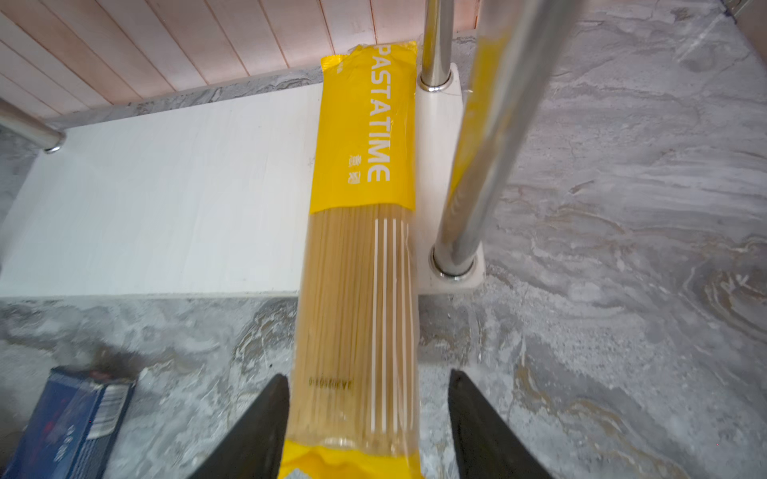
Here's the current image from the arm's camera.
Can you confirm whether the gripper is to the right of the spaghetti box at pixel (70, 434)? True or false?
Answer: True.
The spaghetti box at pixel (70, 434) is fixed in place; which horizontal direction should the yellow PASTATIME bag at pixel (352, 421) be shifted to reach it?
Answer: left
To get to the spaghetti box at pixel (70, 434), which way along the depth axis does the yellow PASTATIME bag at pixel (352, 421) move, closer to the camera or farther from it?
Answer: farther
